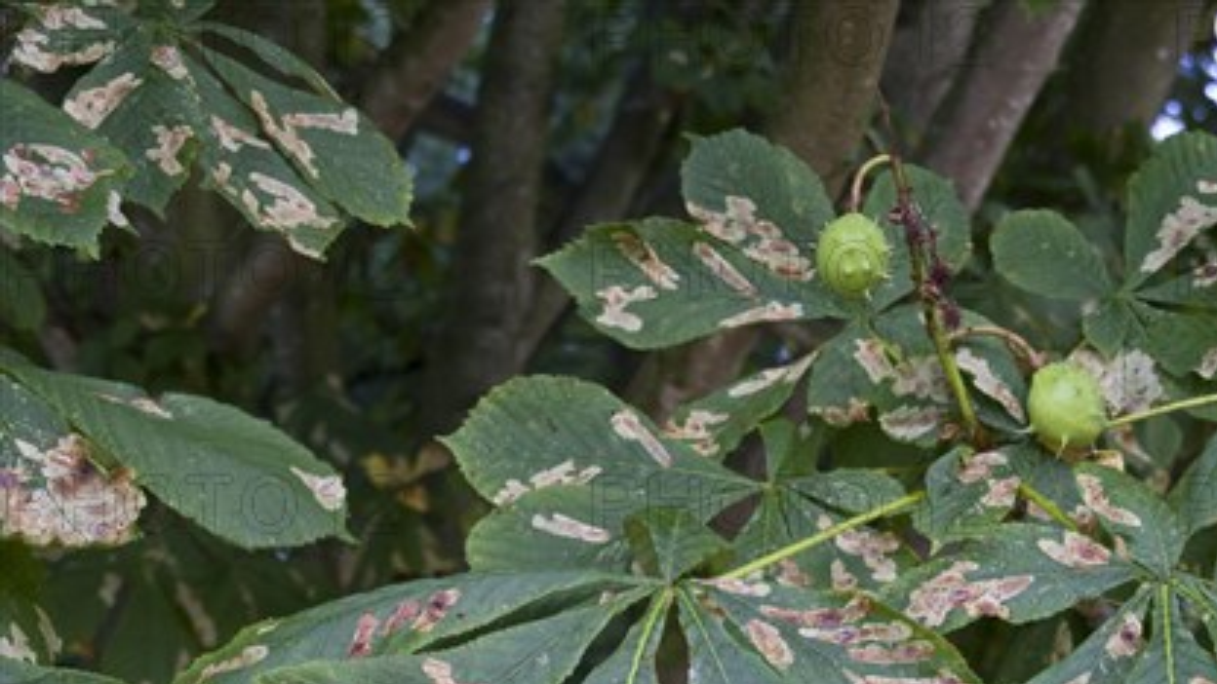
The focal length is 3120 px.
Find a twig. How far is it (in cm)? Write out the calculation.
Location: (931, 282)
Opposite edges: (879, 100), (975, 439)
Size in pixels = sqrt((975 - 879)**2 + (439 - 100)**2) = 352 px
Physical size ~ 14.4 cm
Depth = focal length * physical size / size in pixels = 3120 * 14.4 / 352 = 127.6 cm
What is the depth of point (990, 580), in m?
1.189
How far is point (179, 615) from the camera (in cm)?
184.6
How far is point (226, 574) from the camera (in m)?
1.871
